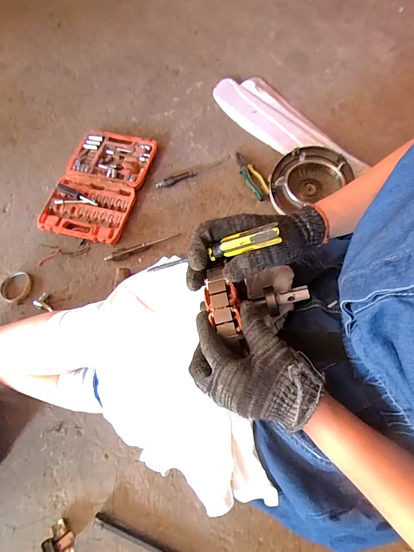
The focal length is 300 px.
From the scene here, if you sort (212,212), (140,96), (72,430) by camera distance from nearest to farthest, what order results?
(72,430)
(212,212)
(140,96)

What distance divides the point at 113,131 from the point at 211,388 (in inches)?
36.63

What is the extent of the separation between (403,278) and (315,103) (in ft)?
3.492

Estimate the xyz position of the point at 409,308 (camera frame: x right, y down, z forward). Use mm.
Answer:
(129, 20, 194)

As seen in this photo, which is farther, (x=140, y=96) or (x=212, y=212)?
(x=140, y=96)

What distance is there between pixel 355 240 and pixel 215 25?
51.03 inches

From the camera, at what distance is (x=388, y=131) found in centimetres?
95.1

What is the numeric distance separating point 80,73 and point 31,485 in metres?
1.218

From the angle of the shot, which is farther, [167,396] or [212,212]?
[212,212]

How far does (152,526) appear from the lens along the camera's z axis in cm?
60.3

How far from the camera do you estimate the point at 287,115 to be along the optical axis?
3.272ft

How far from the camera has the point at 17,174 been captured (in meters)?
0.959

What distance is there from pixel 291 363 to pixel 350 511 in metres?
0.172

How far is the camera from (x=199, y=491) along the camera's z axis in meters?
0.360

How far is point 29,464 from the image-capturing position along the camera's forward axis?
64.6cm

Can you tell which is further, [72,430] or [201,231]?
[72,430]

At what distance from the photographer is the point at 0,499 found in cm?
61.7

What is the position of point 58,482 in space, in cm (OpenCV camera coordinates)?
(-30.7, 42.9, 63.2)

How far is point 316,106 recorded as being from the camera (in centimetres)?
103.8

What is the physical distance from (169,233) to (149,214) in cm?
8.6

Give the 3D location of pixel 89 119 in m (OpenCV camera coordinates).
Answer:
(-0.391, -0.518, 1.011)

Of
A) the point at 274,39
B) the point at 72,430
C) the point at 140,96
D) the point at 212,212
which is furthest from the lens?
the point at 274,39

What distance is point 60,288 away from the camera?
0.796 meters
